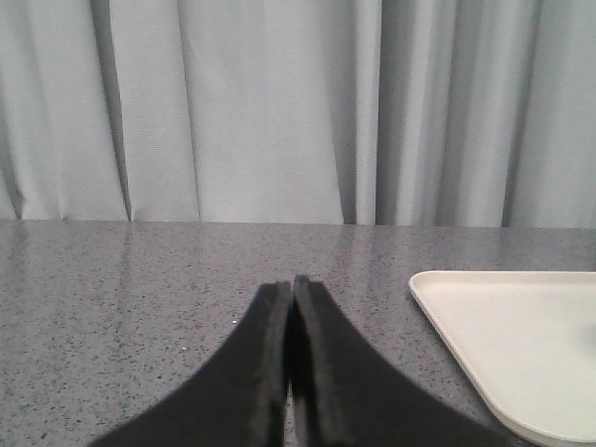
Range to the spot at <427, 289>, in centimetres?
44.2 cm
What's the depth of the spot at <582, 113> in this frame, in centimetres?
63.2 cm
What distance is there between the spot at <427, 289> and the spot at <467, 174>, in centimetres?
27.8 cm
Estimate the depth separation of the spot at <467, 174> relative to the spot at <323, 273>. Measure in centimetres.
18.2 cm
Assess if the spot at <515, 311> is at a larger distance from the camera than the spot at <420, 32>. Return a boolean.
false
Guess how far the spot at <481, 122> is from the lens. Measure in centimetres.
63.5 cm
